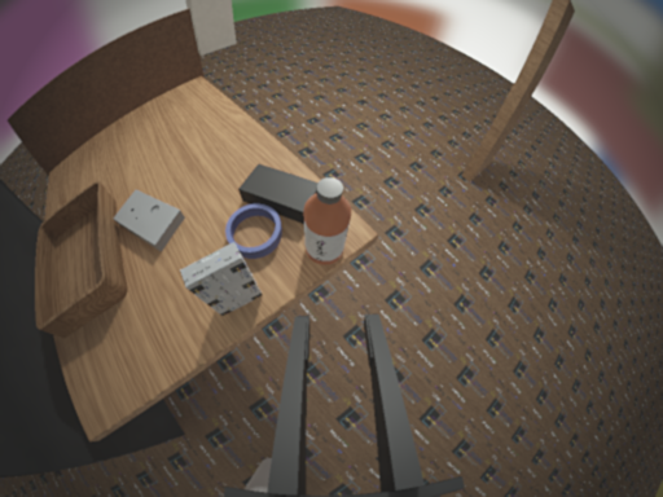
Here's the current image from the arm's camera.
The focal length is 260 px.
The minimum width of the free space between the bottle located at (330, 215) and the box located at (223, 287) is 9.2 cm.
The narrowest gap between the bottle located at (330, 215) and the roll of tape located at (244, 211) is 4.2 cm.
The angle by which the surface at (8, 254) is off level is 90 deg.
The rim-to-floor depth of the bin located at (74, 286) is 6.1 cm.
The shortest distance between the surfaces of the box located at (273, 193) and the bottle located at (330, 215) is 2.4 cm.
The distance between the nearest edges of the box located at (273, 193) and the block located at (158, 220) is 11.5 cm.
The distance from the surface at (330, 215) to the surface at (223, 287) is 15.6 cm.
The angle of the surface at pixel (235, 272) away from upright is 0 deg.
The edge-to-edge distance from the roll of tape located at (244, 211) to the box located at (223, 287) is 4.2 cm.
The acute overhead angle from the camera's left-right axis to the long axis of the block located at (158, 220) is 22 deg.
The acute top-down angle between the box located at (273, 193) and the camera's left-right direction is 22 deg.
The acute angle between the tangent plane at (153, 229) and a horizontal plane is 0 deg.
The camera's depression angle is 62 deg.
